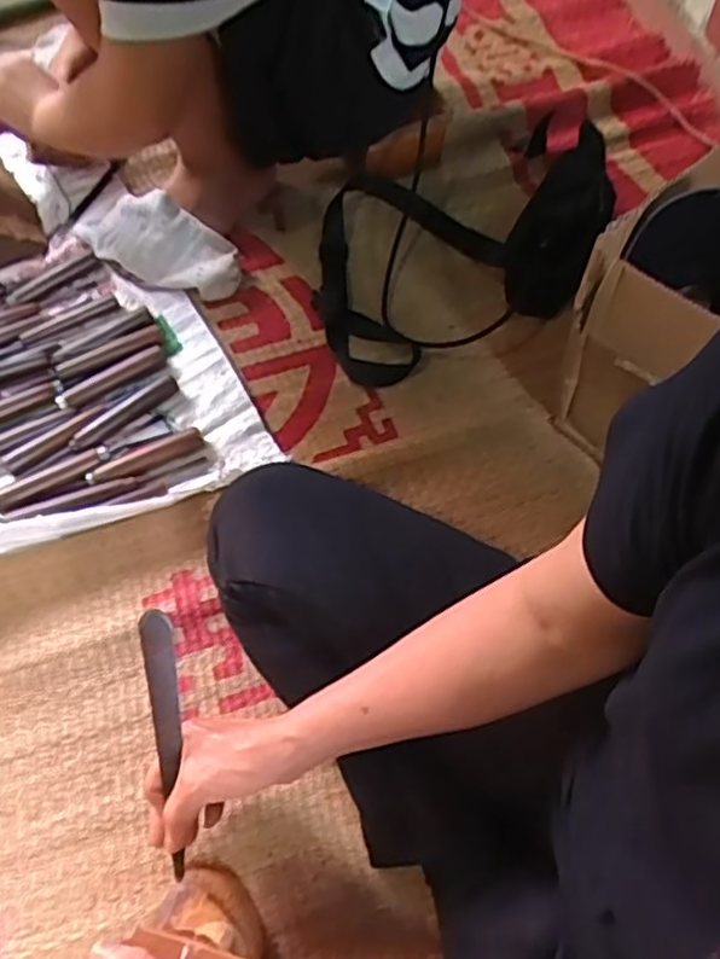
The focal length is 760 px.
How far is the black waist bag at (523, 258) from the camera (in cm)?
79.4
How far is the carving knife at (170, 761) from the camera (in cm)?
53.3
